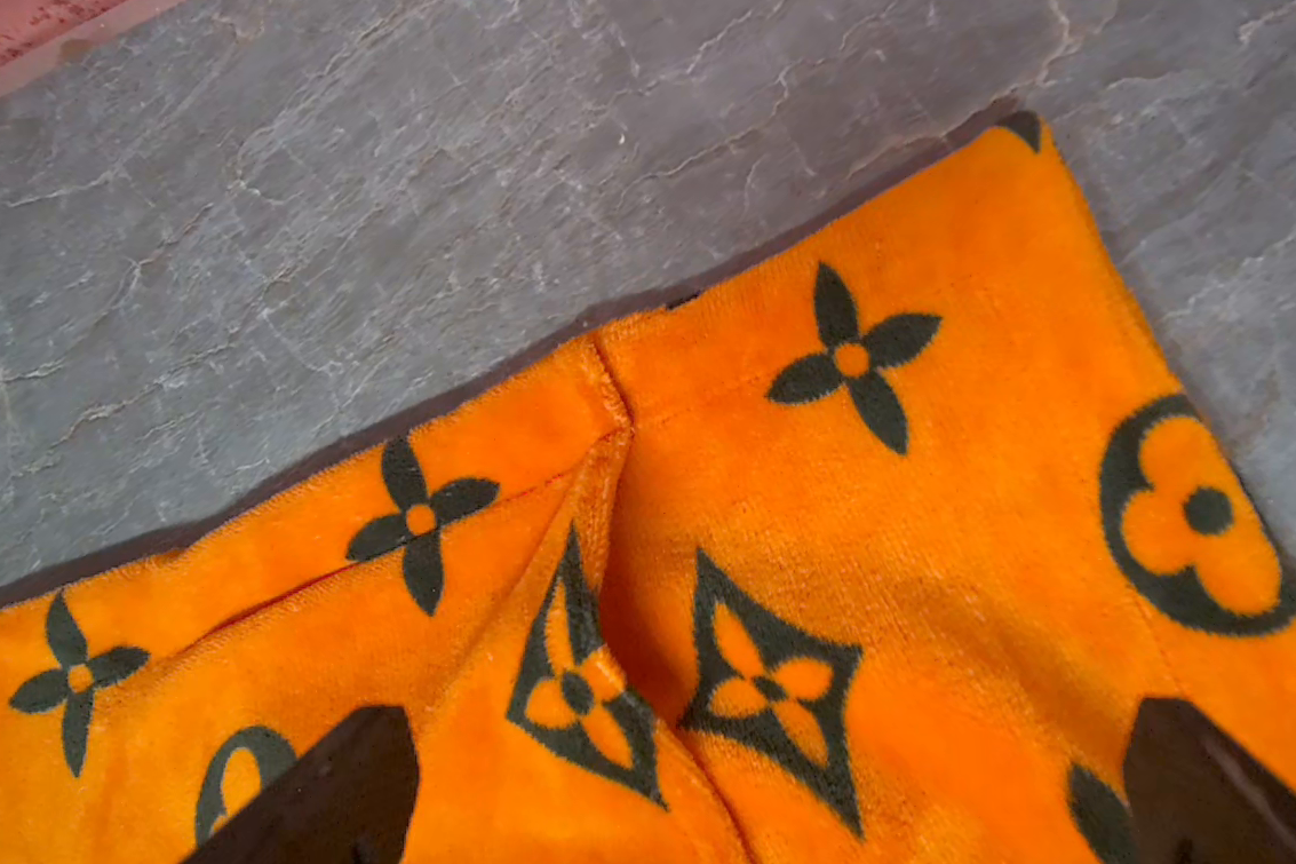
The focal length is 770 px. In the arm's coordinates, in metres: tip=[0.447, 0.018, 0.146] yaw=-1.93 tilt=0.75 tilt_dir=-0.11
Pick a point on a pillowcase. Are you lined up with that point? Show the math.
Pillowcase: at (861, 545)
Spot straight below the gripper: (868, 634)
Error right in the image ~ -0.001 m
Error up in the image ~ 0.023 m
Image right, in the arm's axes = (cos(yaw), sin(yaw)) = (cos(-1.93), sin(-1.93)) = (-0.352, -0.936)
Image up, in the arm's axes = (-sin(yaw), cos(yaw)) = (0.936, -0.352)
Move = error right * image right + error up * image up = -0.001 * (-0.352, -0.936) + 0.023 * (0.936, -0.352) = (0.022, -0.007) m
Goal = tip + move = (0.447, 0.018) + (0.022, -0.007) = (0.469, 0.011) m
Length of the move = sqrt(0.022**2 + (-0.007)**2) = 0.023 m
Lined up (within 0.02 m)? 0.023 >= 0.02, so no
